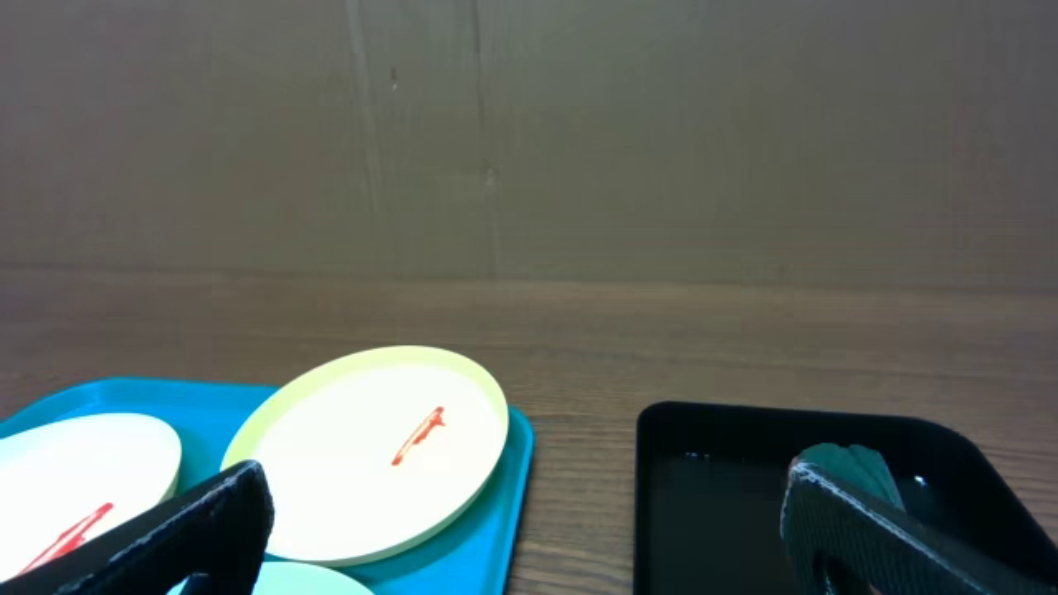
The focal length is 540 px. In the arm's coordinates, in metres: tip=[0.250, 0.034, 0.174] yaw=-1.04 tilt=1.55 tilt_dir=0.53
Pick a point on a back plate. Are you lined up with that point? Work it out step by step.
Back plate: pixel (372, 447)
Spot straight below the gripper: below the picture
Gap right in the picture ~ -0.116 m
Gap up in the picture ~ 0.218 m
Picture right, in the arm's axes = (cos(yaw), sin(yaw)) = (cos(-1.04), sin(-1.04)) = (0.506, -0.862)
Picture up, in the arm's axes = (-sin(yaw), cos(yaw)) = (0.862, 0.506)
Move = gap right * picture right + gap up * picture up = -0.116 * (0.506, -0.862) + 0.218 * (0.862, 0.506) = (0.129, 0.210) m
Goal = tip + move = (0.250, 0.034) + (0.129, 0.210) = (0.379, 0.244) m
Length of the move = sqrt(0.129**2 + 0.210**2) = 0.246 m
Lined up (within 0.02 m)? 0.246 >= 0.02, so no
